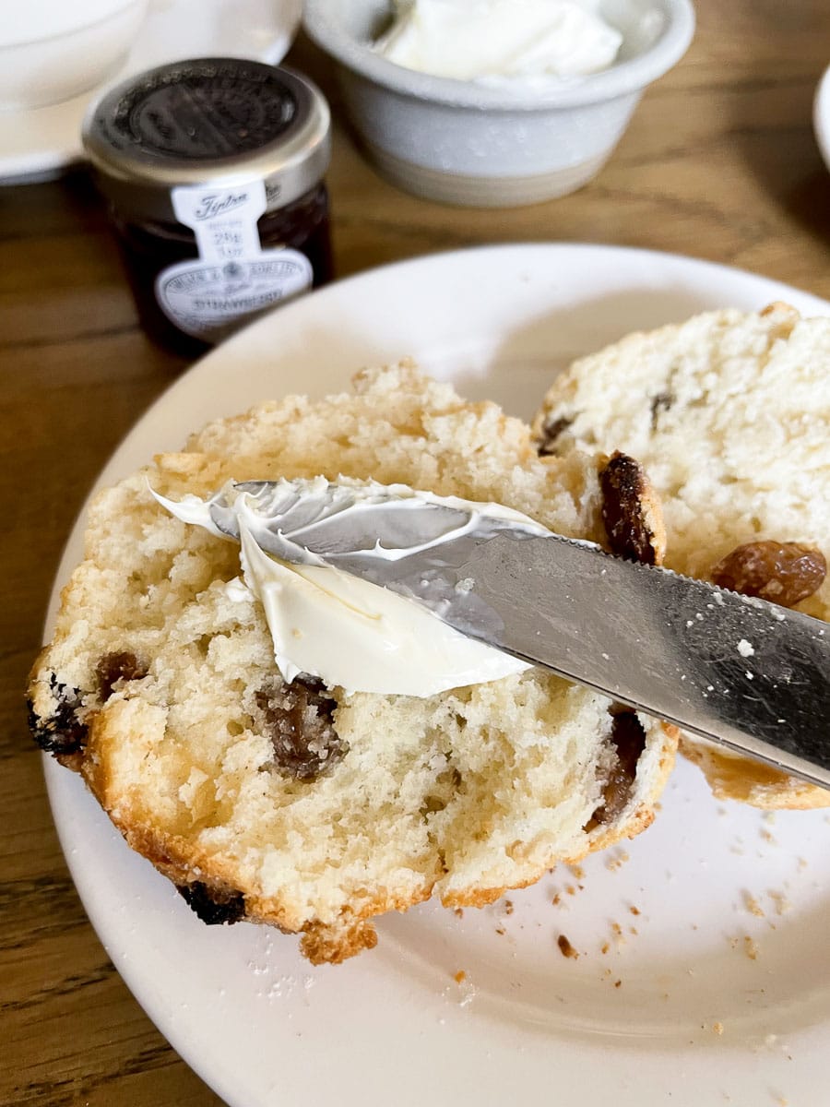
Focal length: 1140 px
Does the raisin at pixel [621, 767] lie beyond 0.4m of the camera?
no

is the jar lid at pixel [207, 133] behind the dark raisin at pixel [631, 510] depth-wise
yes

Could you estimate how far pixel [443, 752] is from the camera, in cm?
approx. 15.4cm

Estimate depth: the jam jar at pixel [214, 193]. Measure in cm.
approx. 18.0cm

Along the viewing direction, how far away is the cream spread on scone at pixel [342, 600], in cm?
approx. 14.6cm

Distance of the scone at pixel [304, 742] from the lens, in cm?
approx. 15.1cm

